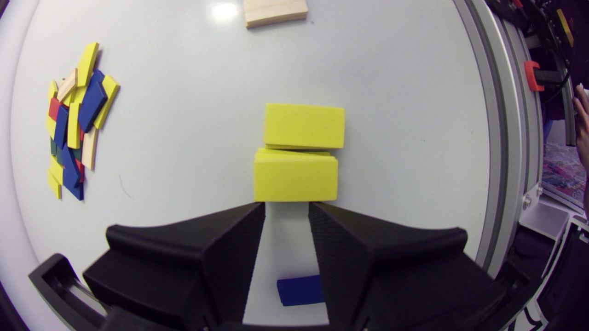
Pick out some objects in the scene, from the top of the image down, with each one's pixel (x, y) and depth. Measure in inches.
- light wooden block: [257, 13], 4.3 in
- yellow block: [287, 126], 4.2 in
- yellow block: [280, 178], 4.3 in
- blue block: [308, 290], 4.8 in

